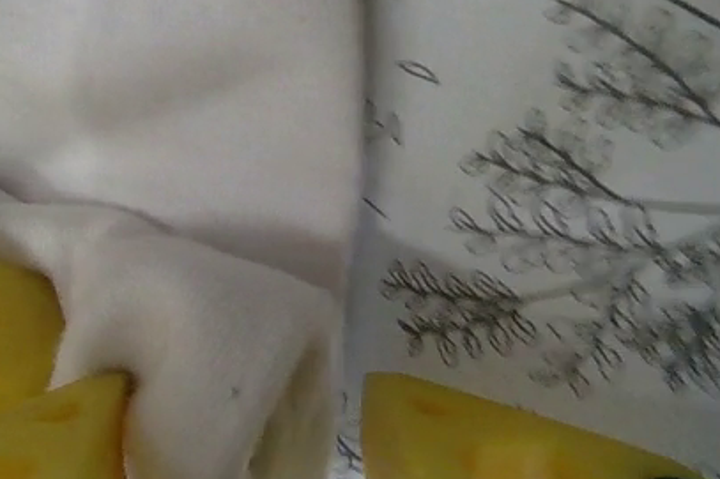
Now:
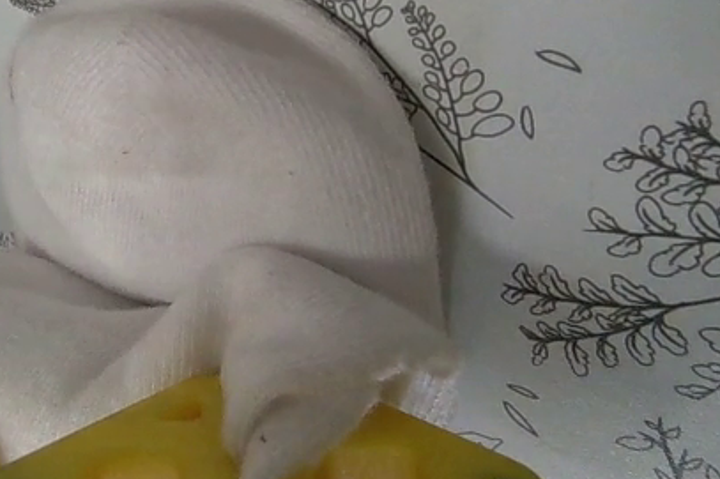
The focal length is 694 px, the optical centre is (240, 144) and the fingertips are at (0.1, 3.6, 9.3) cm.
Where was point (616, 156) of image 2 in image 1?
[470, 160]
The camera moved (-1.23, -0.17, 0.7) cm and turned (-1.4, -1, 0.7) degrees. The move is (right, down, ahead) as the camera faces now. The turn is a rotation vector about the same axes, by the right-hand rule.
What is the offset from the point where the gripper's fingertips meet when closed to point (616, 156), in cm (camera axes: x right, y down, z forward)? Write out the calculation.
Same point in image 1: (470, 160)
Lens distortion: small
Corrected for the turn = (470, 160) rotated by (1.4, 1, -0.7) degrees = (484, 140)
Shift in x = 484 - 616 = -132 px
Pixels from centre = 484 - 240 = 244 px
Depth = (focal length · move right - pixels from centre · move ahead) / shift = (694 · (-1.23) - 244 · 0.7) / (-132) = (-853.62 - 170.8) / (-132) = -1024.42 / (-132) = 7.8 cm
Right of the camera = (x - centre x) · depth / focal length = (616 - 240) · 7.8 / 694 = 4.2 cm
Down from the camera = (y - centre y) · depth / focal length = (156 - 144) · 7.8 / 694 = 0.1 cm
Offset = (right, down, depth) - fingertips = (4.2, 0.1, 7.8) - (0.1, 3.6, 9.3) = (4.1, -3.5, -1.5) cm
Would the fingertips close on that exact spot? no
